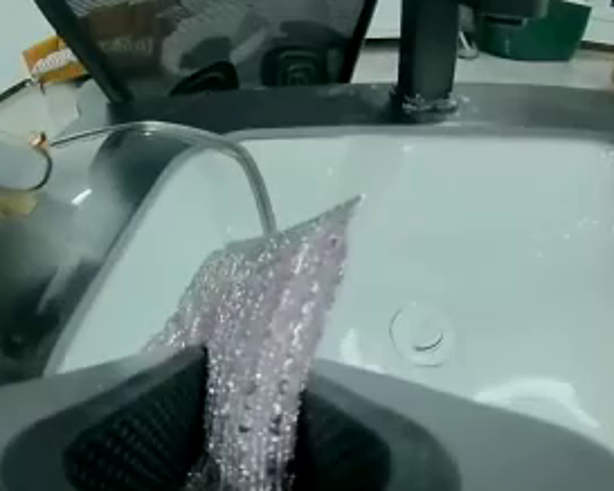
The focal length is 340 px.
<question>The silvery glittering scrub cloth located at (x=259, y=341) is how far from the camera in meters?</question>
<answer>0.090 metres.</answer>
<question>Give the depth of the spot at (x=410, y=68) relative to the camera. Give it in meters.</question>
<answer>0.273 metres.</answer>
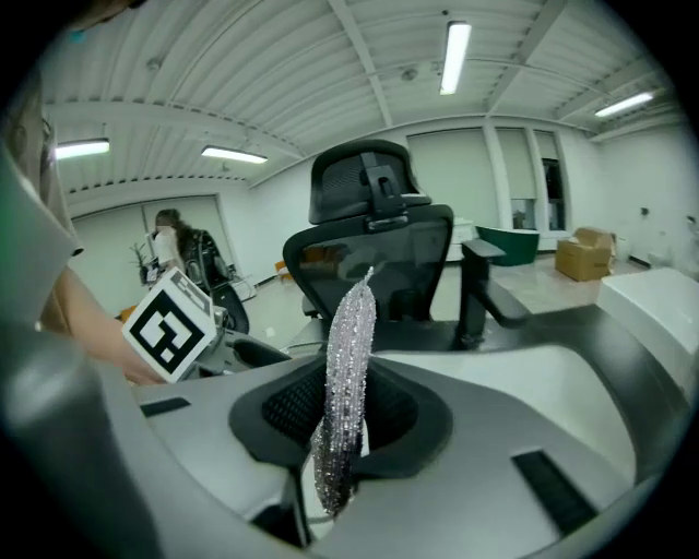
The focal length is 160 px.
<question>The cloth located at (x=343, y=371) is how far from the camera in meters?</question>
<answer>0.087 metres.</answer>
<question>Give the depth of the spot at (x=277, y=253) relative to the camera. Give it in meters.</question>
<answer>4.270 metres.</answer>
